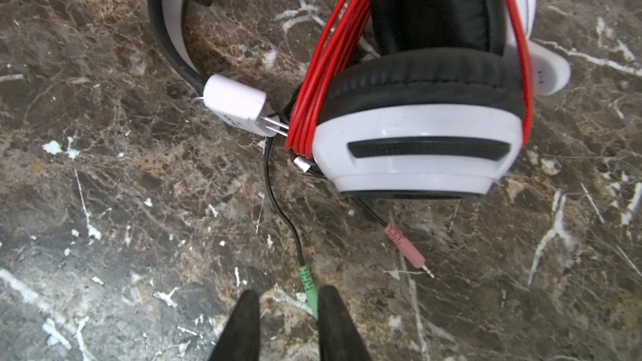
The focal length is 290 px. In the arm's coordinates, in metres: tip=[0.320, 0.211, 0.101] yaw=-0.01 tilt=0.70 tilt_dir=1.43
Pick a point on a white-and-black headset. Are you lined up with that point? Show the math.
White-and-black headset: at (421, 133)
Spot straight below the gripper: (271, 258)
Error right in the picture ≈ 0.050 m
Error up in the picture ≈ 0.054 m
Picture right, in the arm's axes = (cos(yaw), sin(yaw)) = (cos(-0.01), sin(-0.01)) = (1.000, -0.010)
Picture up, in the arm's axes = (-sin(yaw), cos(yaw)) = (0.010, 1.000)
Move = error right × picture right + error up × picture up = 0.050 × (1.000, -0.010) + 0.054 × (0.010, 1.000) = (0.051, 0.053) m
Target = tip + move = (0.320, 0.211) + (0.051, 0.053) = (0.371, 0.264) m
Distance to move = √(0.051² + 0.053²) = 0.074 m
Lined up (within 0.02 m)? 0.074 ≥ 0.02, so no
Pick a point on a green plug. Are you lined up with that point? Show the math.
Green plug: at (306, 278)
Spot straight below the gripper: (271, 258)
Error right in the picture ≈ 0.022 m
Error up in the picture ≈ -0.011 m
Picture right, in the arm's axes = (cos(yaw), sin(yaw)) = (cos(-0.01), sin(-0.01)) = (1.000, -0.010)
Picture up, in the arm's axes = (-sin(yaw), cos(yaw)) = (0.010, 1.000)
Move = error right × picture right + error up × picture up = 0.022 × (1.000, -0.010) + (-0.011) × (0.010, 1.000) = (0.022, -0.011) m
Target = tip + move = (0.320, 0.211) + (0.022, -0.011) = (0.342, 0.200) m
Distance to move = √(0.022² + (-0.011)²) = 0.025 m
Lined up (within 0.02 m)? 0.025 ≥ 0.02, so no
